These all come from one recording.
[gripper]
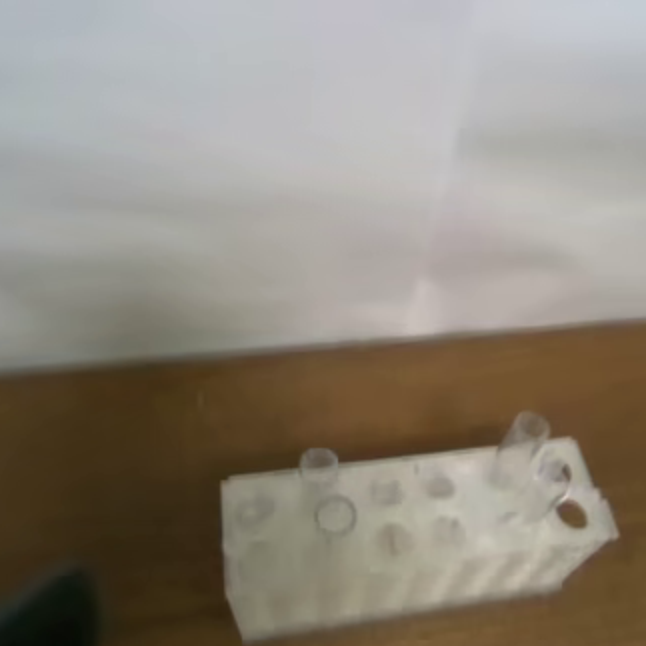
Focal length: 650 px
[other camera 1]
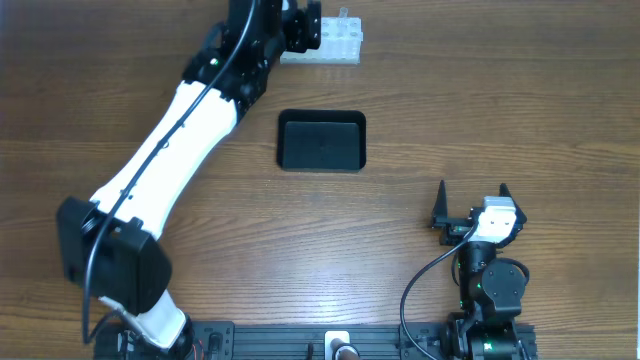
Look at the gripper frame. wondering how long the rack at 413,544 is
182 millimetres

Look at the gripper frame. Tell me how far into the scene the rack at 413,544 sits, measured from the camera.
298 millimetres

